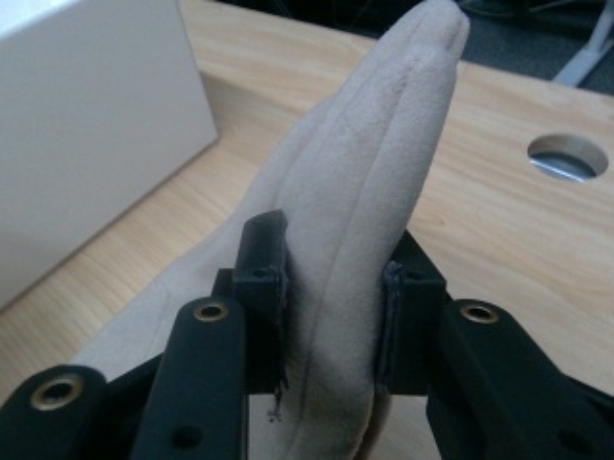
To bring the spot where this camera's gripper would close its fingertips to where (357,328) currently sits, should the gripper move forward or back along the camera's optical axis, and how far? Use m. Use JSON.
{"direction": "back", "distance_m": 0.028}

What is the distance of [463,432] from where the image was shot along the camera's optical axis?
2.58 inches

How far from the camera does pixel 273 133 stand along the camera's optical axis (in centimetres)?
35.5

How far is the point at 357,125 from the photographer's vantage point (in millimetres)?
82

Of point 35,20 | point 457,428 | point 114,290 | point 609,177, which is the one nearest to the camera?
point 457,428

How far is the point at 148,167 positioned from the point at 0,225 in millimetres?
105

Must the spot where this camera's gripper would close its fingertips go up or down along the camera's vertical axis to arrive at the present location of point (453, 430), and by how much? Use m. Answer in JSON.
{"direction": "down", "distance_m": 0.026}

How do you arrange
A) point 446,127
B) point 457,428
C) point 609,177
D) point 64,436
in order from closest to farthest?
point 64,436
point 457,428
point 609,177
point 446,127

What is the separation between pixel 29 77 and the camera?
0.215m

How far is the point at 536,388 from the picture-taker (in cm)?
5.5

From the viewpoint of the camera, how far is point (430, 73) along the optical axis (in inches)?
3.07

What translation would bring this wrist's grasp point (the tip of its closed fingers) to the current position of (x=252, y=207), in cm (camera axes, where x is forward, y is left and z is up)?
(0.6, 1.7, 1.3)

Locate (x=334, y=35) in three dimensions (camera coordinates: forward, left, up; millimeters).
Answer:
(455, -29, 212)

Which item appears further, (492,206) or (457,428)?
(492,206)

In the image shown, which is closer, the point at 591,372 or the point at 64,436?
the point at 64,436

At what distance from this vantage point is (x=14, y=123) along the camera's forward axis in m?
0.219

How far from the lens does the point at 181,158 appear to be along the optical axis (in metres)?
0.329

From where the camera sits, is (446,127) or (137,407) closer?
(137,407)

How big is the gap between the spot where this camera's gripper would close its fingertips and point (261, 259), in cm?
3.5

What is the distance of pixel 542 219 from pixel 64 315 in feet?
1.023

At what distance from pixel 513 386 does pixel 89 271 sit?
0.934 ft

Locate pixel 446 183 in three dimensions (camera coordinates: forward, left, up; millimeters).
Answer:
(302, -98, 33)

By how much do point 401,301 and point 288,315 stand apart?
0.024m

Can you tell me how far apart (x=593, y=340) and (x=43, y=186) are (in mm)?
323

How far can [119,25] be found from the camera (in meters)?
0.243

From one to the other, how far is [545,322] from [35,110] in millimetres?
305

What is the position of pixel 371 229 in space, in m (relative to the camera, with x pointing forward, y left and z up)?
(0.081, -0.012, 0.000)
